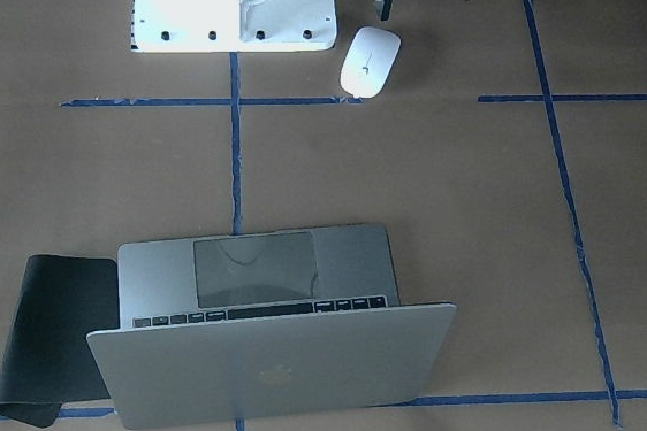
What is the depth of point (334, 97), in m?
1.007
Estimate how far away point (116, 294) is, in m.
0.882
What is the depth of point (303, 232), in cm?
91.7
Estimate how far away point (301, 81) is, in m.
1.016
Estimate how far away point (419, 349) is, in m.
0.714
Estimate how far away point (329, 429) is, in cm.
83.3
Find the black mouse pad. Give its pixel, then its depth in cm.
(48, 362), 83.8 cm
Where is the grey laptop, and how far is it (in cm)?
(213, 331), 65.1 cm
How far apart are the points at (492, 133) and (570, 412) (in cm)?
36.7
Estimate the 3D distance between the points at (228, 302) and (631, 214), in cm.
50.0
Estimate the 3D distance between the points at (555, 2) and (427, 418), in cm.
62.9
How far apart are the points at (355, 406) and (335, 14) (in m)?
0.537
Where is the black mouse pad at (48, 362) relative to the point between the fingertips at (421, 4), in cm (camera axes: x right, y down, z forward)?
-38.6, 36.1, 4.6
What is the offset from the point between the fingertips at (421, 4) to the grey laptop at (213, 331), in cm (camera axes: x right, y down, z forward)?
-19.3, 32.4, -14.1
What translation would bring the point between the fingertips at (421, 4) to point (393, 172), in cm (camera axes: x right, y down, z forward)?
-0.7, 13.8, 17.5
